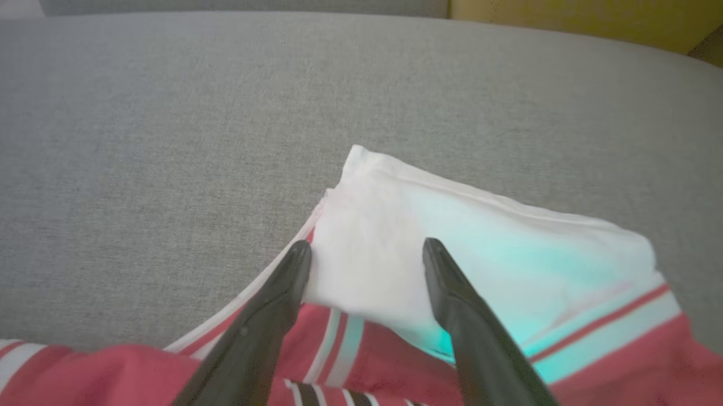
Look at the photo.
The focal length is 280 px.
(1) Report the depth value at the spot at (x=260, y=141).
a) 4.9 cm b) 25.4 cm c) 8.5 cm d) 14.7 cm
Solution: d
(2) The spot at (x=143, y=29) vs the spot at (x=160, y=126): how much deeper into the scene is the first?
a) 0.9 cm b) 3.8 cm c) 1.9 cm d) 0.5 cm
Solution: b
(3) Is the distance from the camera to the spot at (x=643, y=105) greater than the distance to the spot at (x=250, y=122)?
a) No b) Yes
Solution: b
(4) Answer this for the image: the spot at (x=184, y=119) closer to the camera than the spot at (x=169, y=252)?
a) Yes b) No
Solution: b
